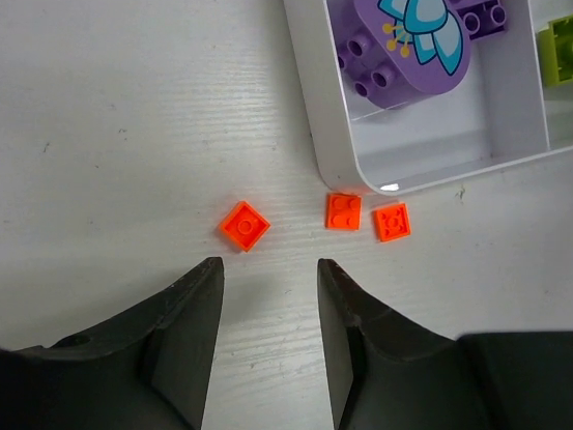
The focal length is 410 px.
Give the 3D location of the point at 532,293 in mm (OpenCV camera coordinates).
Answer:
(142, 46, 230)

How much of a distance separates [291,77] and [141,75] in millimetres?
64

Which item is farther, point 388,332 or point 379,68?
point 379,68

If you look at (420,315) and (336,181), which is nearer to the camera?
(336,181)

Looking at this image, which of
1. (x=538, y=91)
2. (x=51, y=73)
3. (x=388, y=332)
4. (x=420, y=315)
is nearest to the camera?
(x=388, y=332)

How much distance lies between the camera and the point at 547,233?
0.232m

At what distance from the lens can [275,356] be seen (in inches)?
7.33

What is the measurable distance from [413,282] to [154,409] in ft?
0.525

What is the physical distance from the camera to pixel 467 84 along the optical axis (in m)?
0.209

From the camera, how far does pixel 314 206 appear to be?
189 mm

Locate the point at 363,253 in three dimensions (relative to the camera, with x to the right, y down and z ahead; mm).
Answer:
(37, 19, 197)

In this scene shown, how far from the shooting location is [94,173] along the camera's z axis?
0.162 m

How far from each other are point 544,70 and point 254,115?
15.7 centimetres

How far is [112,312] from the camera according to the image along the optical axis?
16.5cm

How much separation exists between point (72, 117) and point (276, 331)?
0.124 meters

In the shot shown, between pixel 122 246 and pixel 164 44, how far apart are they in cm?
8.5

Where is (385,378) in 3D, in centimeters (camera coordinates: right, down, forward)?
(1.4, 2.2, 5.4)

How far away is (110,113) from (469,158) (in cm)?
17.4

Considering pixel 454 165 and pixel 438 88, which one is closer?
pixel 438 88

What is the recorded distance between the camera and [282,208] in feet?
0.606

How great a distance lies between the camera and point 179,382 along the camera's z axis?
0.296 feet

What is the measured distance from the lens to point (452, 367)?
4.0 centimetres

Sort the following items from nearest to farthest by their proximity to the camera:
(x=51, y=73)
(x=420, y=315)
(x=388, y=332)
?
(x=388, y=332)
(x=51, y=73)
(x=420, y=315)
